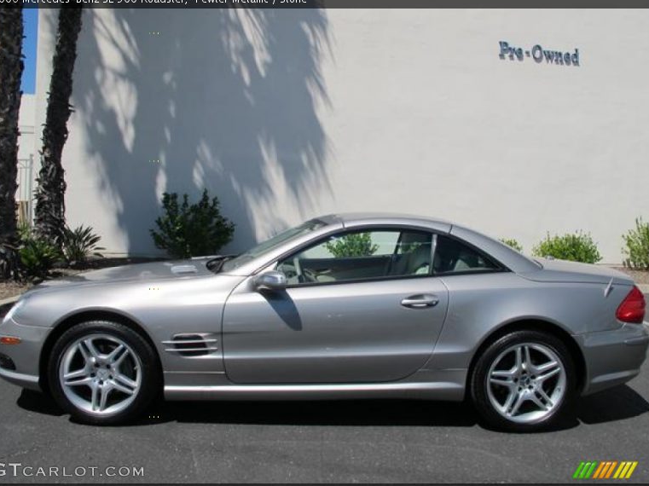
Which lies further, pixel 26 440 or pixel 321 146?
pixel 321 146

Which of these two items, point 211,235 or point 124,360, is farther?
point 211,235

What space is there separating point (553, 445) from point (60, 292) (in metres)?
3.38

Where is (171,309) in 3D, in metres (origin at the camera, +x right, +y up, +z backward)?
(-0.99, -0.43, -4.03)

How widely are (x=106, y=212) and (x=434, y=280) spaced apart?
9.13m

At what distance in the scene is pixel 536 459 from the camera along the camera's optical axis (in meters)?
3.81

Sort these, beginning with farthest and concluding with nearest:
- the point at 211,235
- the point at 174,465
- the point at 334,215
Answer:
the point at 211,235 > the point at 334,215 > the point at 174,465

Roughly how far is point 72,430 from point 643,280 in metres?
10.4

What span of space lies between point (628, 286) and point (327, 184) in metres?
8.17

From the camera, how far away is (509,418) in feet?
13.6

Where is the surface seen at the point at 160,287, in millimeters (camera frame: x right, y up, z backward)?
(-1083, -296, -4124)

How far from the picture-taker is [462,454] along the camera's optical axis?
3.85 metres

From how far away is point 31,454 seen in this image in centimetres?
369

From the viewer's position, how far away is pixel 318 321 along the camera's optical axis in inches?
159

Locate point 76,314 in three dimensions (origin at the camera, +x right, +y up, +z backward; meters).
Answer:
(-1.61, -0.46, -4.05)

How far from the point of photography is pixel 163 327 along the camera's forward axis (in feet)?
13.2

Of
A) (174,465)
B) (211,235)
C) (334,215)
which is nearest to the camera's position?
(174,465)

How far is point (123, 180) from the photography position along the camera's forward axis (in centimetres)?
1187

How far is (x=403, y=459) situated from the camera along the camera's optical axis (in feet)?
12.4

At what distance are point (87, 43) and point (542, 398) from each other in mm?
10687

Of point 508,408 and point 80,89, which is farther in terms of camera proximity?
point 80,89

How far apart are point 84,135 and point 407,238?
9142 mm

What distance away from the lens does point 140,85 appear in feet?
38.8
